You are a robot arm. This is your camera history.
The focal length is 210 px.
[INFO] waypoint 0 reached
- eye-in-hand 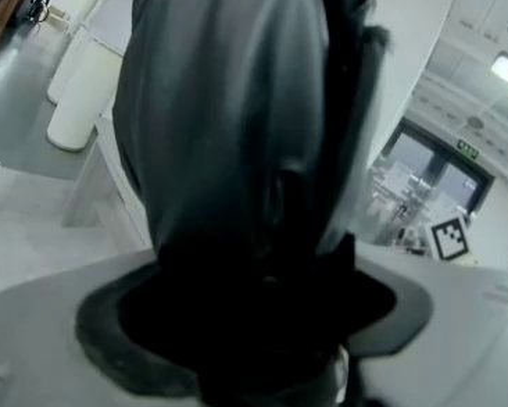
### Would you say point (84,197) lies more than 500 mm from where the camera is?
yes

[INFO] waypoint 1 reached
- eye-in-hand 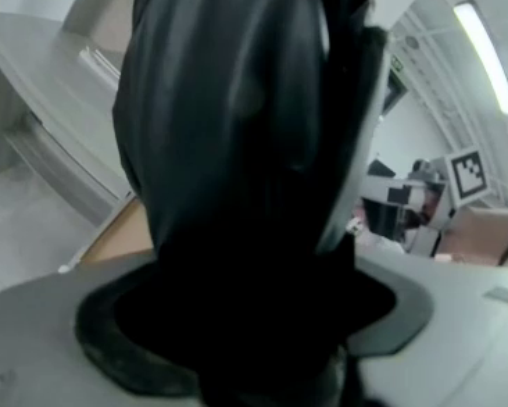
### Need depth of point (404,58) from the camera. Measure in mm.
~2430 mm

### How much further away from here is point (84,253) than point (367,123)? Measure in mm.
~300 mm

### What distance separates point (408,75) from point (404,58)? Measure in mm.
~301 mm

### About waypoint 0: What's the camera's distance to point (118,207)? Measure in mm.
~1134 mm

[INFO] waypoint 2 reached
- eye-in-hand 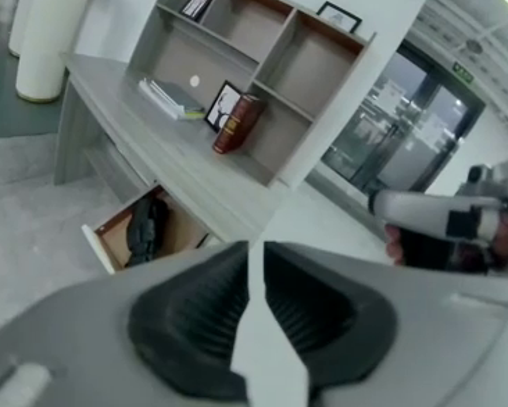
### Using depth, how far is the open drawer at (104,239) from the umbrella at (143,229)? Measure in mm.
~152 mm

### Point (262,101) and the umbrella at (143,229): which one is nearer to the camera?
the umbrella at (143,229)

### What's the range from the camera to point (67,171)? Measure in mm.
~917 mm

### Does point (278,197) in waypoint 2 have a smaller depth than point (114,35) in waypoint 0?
yes

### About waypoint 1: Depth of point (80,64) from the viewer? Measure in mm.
~424 mm

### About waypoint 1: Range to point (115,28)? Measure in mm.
~528 mm

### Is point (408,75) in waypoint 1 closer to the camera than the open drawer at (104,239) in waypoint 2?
no

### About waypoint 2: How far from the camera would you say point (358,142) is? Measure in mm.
~3112 mm

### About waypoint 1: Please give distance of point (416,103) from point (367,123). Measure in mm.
~4714 mm

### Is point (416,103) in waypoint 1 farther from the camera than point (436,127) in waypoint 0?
yes

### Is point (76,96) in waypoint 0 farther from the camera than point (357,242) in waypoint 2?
no

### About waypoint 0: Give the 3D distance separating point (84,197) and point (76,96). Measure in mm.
~630 mm

